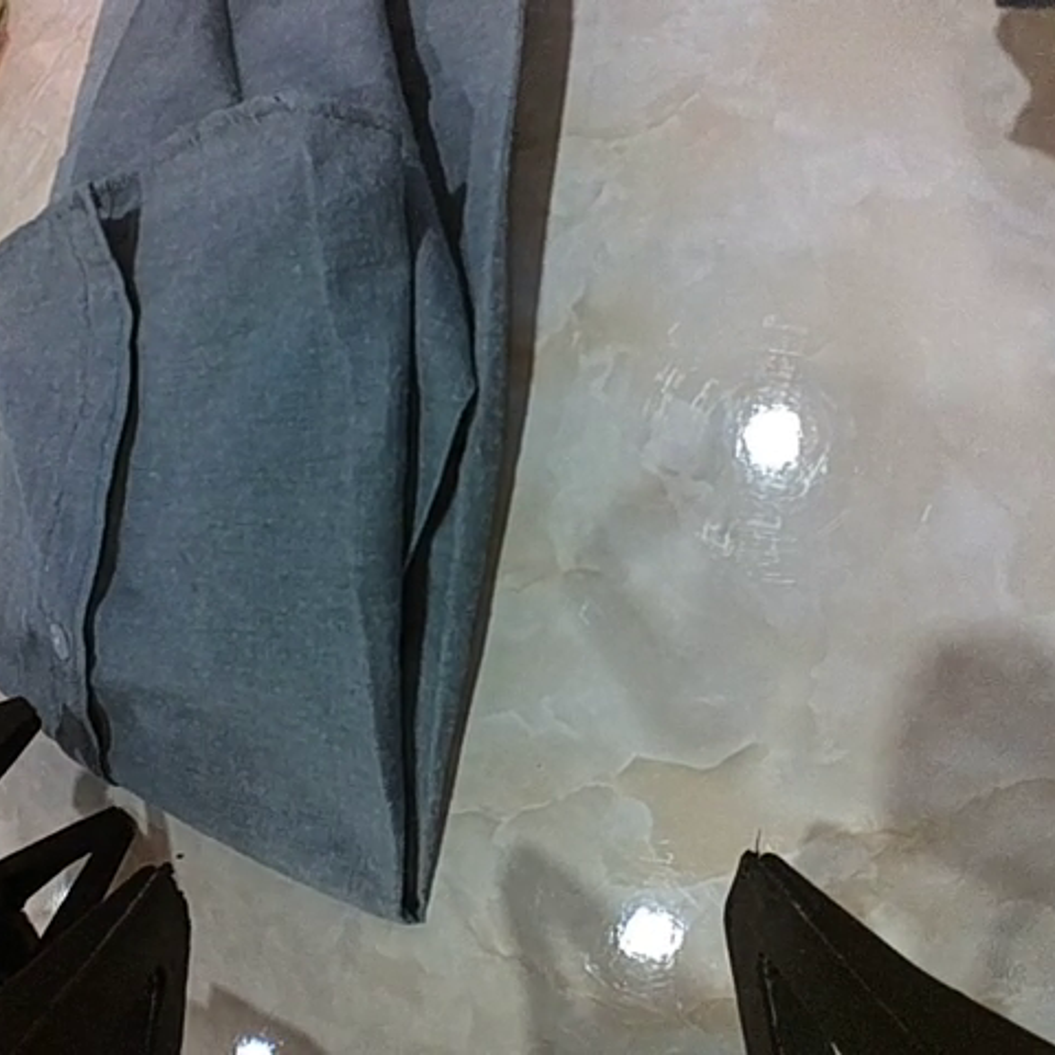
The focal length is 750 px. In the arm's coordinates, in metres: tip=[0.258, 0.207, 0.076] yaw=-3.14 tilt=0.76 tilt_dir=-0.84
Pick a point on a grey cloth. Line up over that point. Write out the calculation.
Grey cloth: at (242, 328)
Going straight down, the gripper lands at: (627, 798)
Error right in the picture: about -0.085 m
Error up in the picture: about 0.112 m
Picture right, in the arm's axes = (cos(yaw), sin(yaw)) = (cos(-3.14), sin(-3.14)) = (-1.000, -0.002)
Picture up, in the arm's axes = (-sin(yaw), cos(yaw)) = (0.002, -1.000)
Move = error right * picture right + error up * picture up = -0.085 * (-1.000, -0.002) + 0.112 * (0.002, -1.000) = (0.085, -0.112) m
New position = tip + move = (0.258, 0.207) + (0.085, -0.112) = (0.343, 0.095) m
Distance to move = sqrt(0.085^2 + (-0.112)^2) = 0.141 m
Lined up before moving (within 0.02 m)? 0.141 >= 0.02, so no
